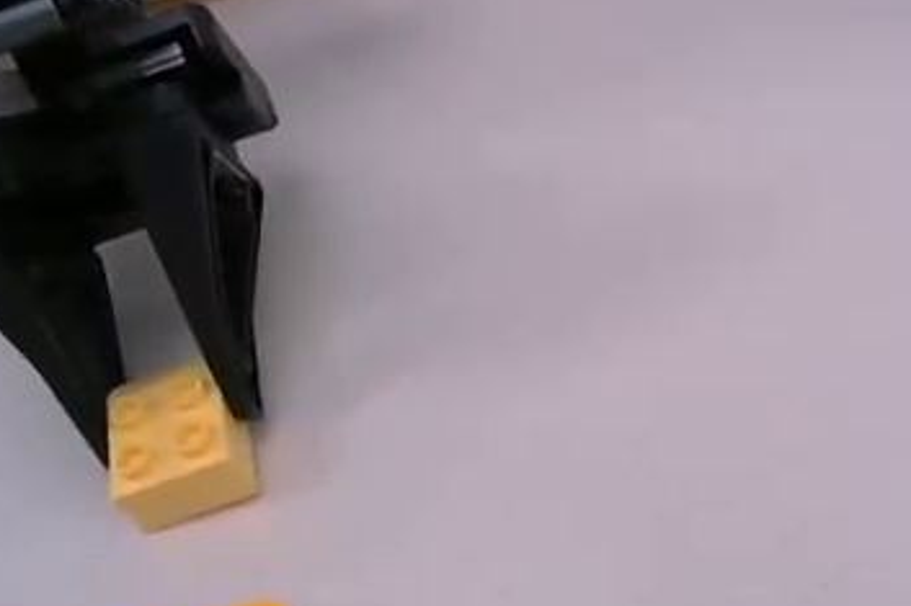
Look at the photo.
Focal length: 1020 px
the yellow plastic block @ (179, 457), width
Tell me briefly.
Close to 35 mm.
